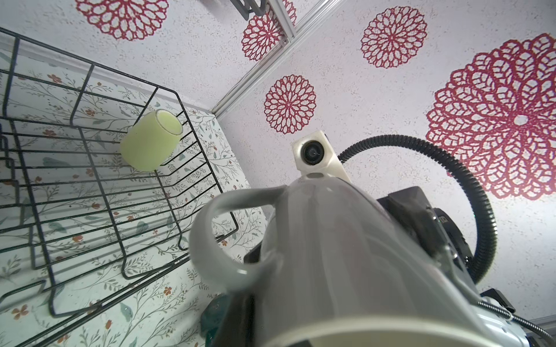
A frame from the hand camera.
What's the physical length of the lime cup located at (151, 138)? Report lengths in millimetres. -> It measures roughly 126 mm.
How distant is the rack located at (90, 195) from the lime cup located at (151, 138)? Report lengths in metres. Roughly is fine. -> Around 0.13 m.
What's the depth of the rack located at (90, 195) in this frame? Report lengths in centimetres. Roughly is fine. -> Its depth is about 32 cm.
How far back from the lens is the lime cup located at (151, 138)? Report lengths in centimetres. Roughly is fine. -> 36 cm or so.
